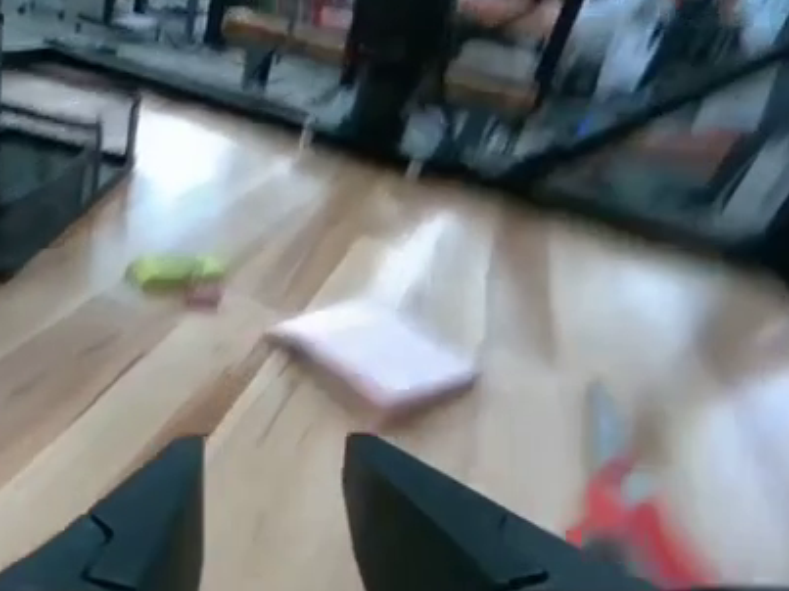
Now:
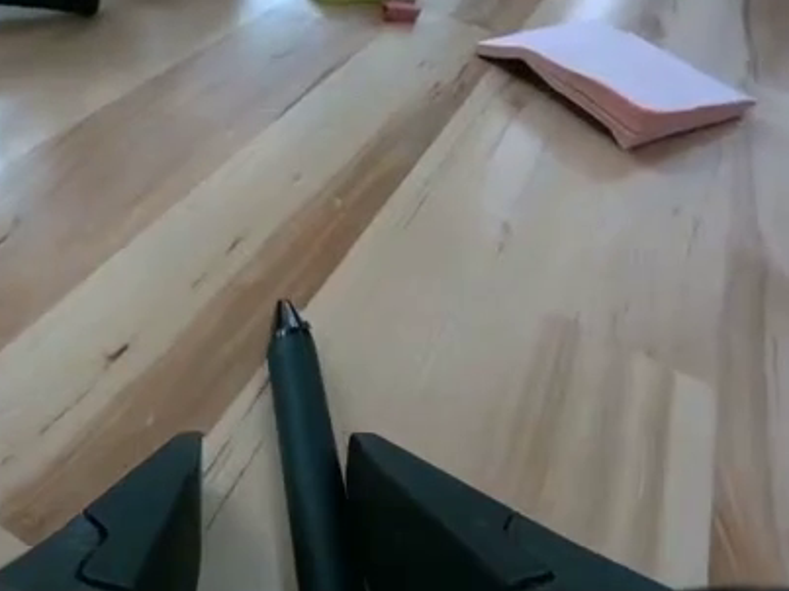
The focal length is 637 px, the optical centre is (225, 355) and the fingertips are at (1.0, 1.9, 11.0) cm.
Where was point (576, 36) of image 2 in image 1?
[346, 319]
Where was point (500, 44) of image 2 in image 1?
[281, 331]
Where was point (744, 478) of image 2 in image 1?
out of view
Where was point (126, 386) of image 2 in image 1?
out of view
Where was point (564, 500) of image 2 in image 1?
out of view
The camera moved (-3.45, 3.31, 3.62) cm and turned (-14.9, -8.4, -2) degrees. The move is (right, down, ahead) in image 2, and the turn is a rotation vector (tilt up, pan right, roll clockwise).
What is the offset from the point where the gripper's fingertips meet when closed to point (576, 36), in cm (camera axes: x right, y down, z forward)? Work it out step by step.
Match in image 1: (346, 319)
Lens distortion: small
With the camera's turn undone = (346, 319) rotated by (14.9, 8.4, 2) degrees = (460, 147)
Disparity in x = 460 - 576 = -116 px
Pixels from centre = 460 - 225 = 235 px
Depth = (focal length × move right - pixels from centre × move ahead) / disparity = (637 × (-3.45) - 235 × 3.62) / (-116) = (-2197.65 - 850.7) / (-116) = -3048.35 / (-116) = 26.3 cm
Right of the camera ≈ 14.7 cm
Down from the camera ≈ -13.4 cm
Offset = (right, down, depth) - fingertips = (14.7, -13.4, 26.3) - (1.0, 1.9, 11.0) = (13.7, -15.3, 15.3) cm
Between the fingers? no
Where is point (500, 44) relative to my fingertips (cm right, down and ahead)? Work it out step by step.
Match in image 1: (281, 331)
Lens distortion: small
With the camera's turn undone = (281, 331) rotated by (14.9, 8.4, 2) degrees = (386, 160)
Disparity in y = 160 - 44 = 116 px
Pixels from centre = 160 - 355 = -195 px
Depth = (focal length × move down - pixels from centre × move ahead) / disparity = (637 × 3.31 - (-195) × 3.62) / 116 = (2108.47 - (-705.9)) / 116 = 2814.37 / 116 = 24.3 cm
Right of the camera ≈ 10.6 cm
Down from the camera ≈ -12.0 cm
Offset = (right, down, depth) - fingertips = (10.6, -12.0, 24.3) - (1.0, 1.9, 11.0) = (9.6, -13.9, 13.3) cm
Between the fingers? no
